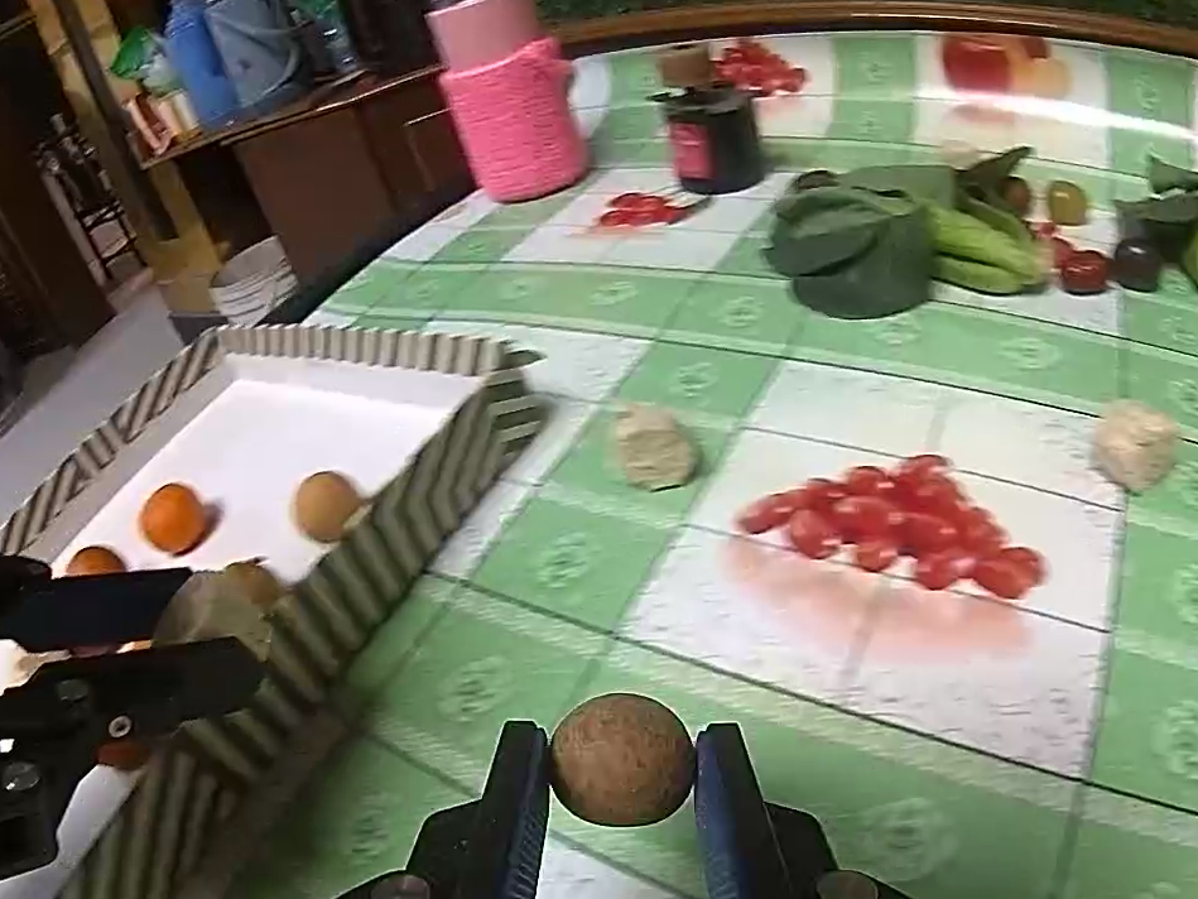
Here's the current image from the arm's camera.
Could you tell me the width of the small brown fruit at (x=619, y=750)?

About 0.8 inches.

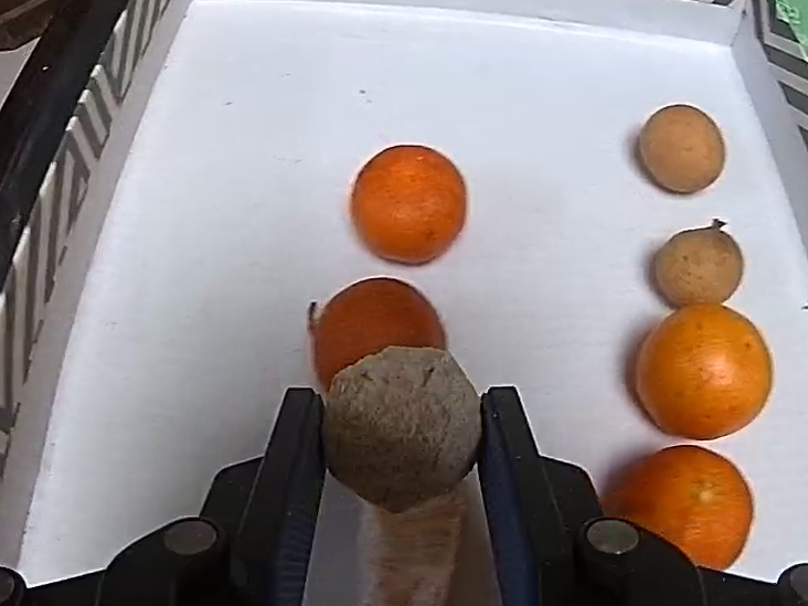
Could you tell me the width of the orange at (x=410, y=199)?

About 1.2 inches.

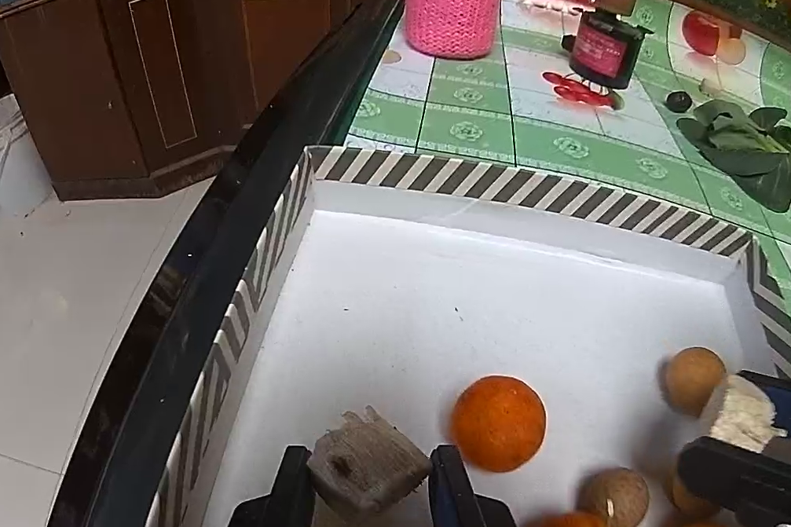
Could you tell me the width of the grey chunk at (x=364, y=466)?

About 0.9 inches.

